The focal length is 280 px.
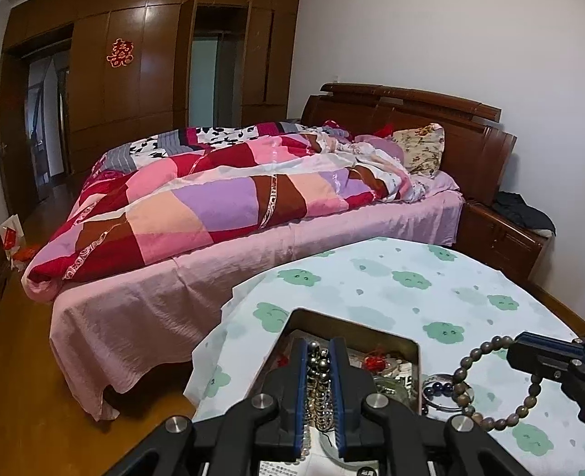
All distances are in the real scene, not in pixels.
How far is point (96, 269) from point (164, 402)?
51.0 cm

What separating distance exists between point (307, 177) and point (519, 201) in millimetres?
1300

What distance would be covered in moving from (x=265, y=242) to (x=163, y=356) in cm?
45.6

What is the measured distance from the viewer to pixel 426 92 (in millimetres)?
1622

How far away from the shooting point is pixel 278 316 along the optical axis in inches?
13.25

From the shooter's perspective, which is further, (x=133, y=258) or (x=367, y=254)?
(x=133, y=258)

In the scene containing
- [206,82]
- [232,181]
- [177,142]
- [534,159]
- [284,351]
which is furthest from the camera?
[206,82]

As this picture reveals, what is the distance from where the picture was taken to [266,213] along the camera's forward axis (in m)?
0.856

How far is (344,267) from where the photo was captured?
1.463 ft

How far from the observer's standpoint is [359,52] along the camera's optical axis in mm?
2156

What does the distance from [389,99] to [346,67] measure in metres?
0.726

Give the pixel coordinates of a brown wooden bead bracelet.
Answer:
[495,379]

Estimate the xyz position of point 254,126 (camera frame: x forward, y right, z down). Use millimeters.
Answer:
(2043, -298, -863)

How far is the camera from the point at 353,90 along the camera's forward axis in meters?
2.169

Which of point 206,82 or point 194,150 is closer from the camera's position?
point 194,150

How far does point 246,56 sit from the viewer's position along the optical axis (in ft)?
8.604

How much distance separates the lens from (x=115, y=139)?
7.693 feet

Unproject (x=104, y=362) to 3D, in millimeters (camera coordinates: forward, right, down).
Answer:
(587, -527, 315)
